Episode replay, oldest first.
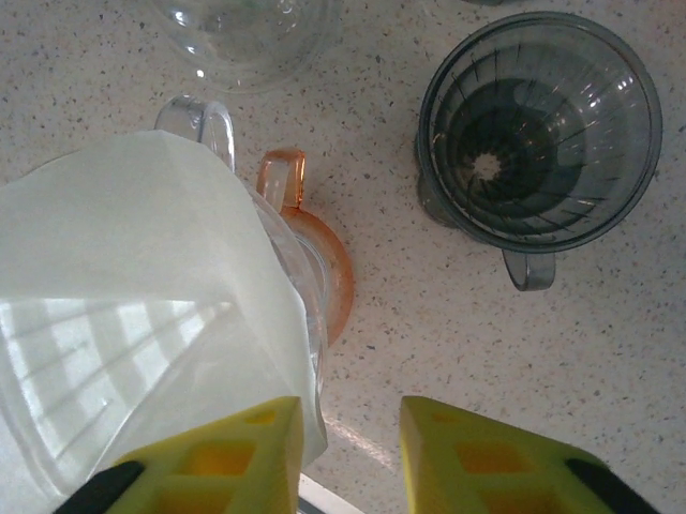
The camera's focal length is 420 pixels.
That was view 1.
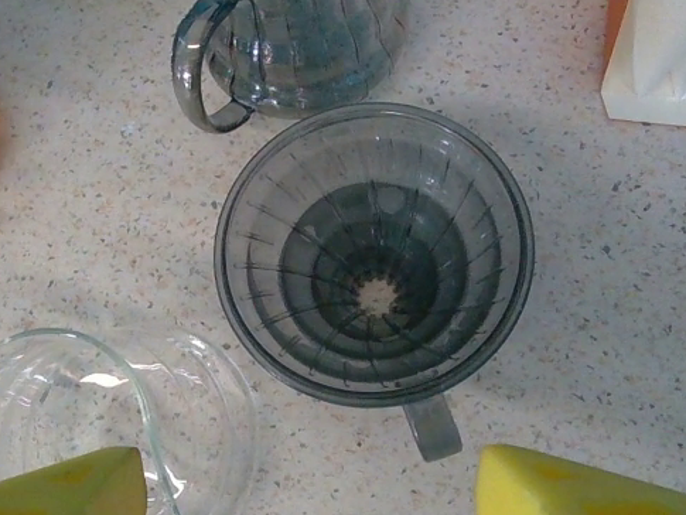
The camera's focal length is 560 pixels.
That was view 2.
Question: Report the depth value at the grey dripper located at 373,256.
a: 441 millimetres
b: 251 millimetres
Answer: b

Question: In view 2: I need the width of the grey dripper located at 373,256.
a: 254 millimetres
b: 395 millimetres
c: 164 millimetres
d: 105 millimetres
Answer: d

